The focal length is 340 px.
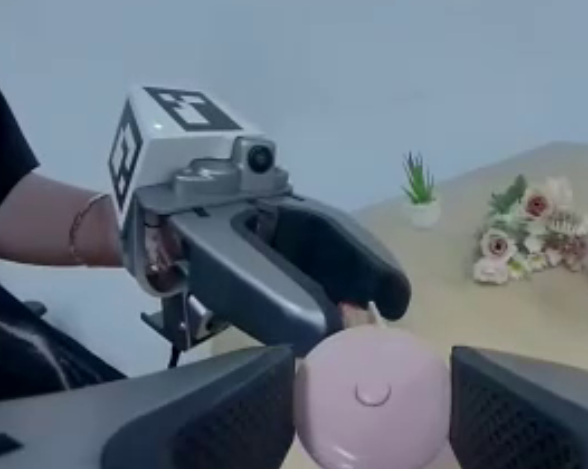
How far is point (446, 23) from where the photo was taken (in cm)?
75.1

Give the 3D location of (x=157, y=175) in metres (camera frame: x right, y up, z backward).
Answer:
(-0.074, 0.030, -0.180)

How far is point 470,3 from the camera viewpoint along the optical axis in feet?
2.36

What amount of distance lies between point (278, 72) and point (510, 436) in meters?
0.94

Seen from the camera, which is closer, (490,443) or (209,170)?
(490,443)

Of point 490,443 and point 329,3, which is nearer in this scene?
point 490,443

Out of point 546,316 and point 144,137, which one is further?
point 546,316

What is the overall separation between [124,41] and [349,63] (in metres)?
0.67

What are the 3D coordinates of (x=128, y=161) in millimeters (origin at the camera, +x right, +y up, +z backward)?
(-94, 38, -185)

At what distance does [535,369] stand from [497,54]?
1.02 metres

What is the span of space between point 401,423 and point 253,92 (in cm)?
92.9

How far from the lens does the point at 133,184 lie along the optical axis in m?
0.18

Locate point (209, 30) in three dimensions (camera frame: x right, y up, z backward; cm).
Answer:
(-25.8, 55.5, -84.5)

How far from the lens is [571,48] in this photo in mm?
710

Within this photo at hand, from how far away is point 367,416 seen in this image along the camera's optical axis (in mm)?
94

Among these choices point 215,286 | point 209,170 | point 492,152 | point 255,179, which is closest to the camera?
point 215,286

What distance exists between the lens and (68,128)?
3.231 feet

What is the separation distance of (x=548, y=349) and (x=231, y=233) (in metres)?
0.30

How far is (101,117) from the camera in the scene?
961 millimetres

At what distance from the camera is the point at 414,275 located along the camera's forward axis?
1.491 ft

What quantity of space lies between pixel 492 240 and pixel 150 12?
1.04 metres

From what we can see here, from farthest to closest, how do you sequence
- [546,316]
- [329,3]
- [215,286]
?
[329,3] → [546,316] → [215,286]

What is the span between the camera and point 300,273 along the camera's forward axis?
0.14m
